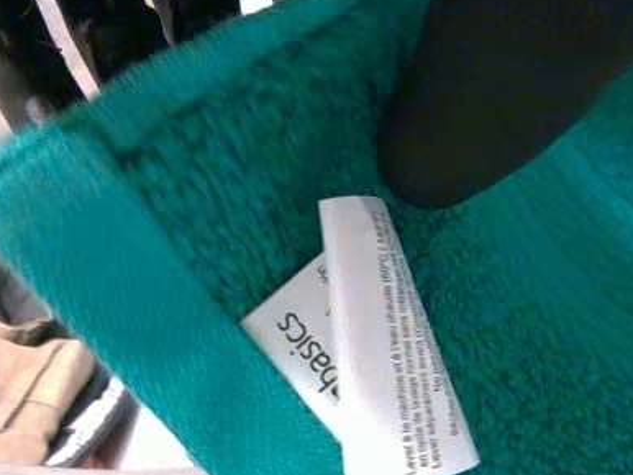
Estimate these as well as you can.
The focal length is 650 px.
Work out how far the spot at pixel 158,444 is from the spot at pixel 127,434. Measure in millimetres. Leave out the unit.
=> 25
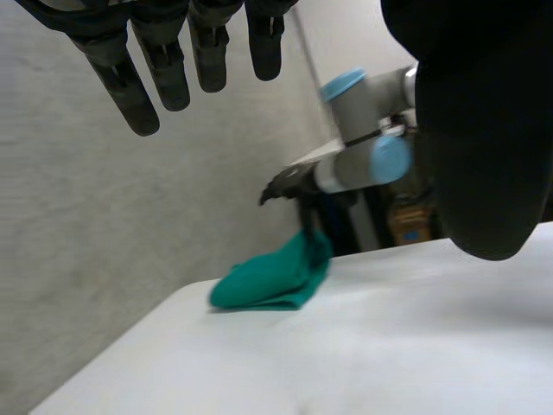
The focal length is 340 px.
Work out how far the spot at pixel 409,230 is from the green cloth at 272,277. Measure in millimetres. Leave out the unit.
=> 1443
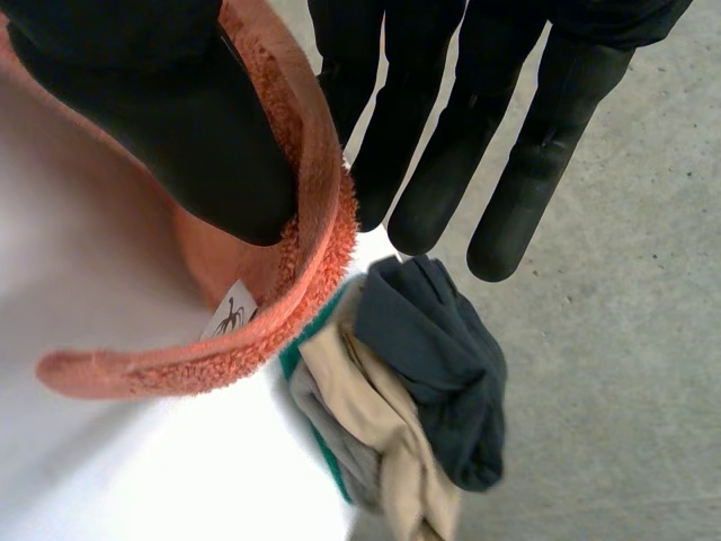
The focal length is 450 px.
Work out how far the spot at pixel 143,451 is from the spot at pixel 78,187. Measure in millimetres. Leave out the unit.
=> 205
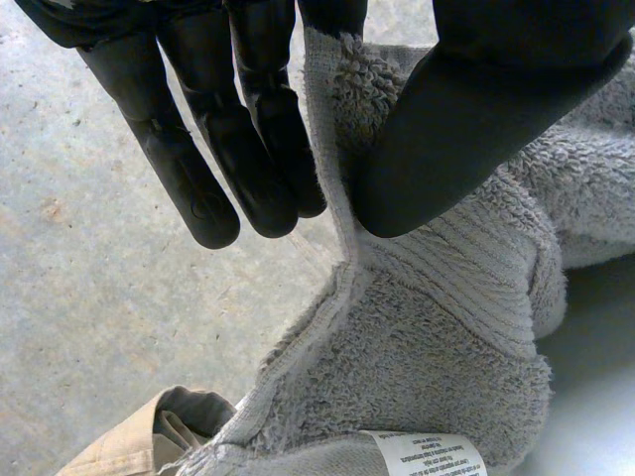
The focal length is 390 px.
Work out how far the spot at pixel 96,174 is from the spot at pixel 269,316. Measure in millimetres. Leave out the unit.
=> 350
